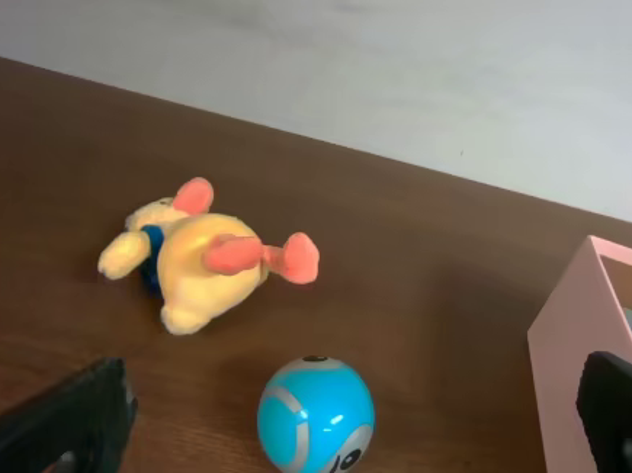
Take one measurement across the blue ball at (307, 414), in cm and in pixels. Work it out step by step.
Physical size ≈ 5.6 cm
Endpoints: (257, 414), (374, 414)
Apparent size = 374 - 257 = 117 px
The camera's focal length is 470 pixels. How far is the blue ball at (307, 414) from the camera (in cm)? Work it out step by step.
Depth = focal length · physical size / apparent size = 470 · 5.6 / 117 = 22.5 cm
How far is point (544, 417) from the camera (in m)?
0.310
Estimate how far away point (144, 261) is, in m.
0.310
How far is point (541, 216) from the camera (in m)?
0.587
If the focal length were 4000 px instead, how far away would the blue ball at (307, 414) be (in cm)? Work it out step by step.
Depth = focal length · physical size / apparent size = 4000 · 5.6 / 117 = 191.5 cm
